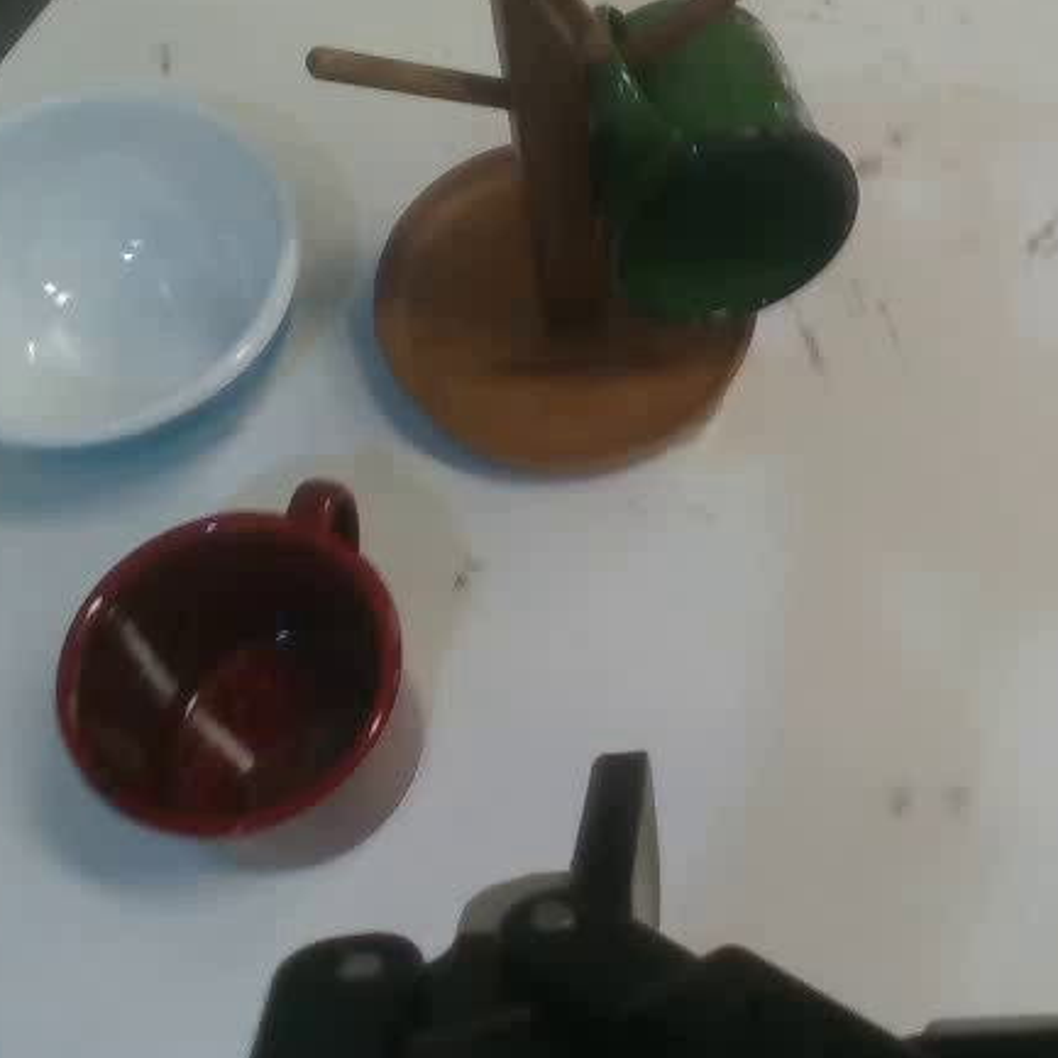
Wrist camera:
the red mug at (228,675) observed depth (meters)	0.518
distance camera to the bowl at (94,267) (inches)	22.5
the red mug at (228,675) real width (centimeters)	10.1
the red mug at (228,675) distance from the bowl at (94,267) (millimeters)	175
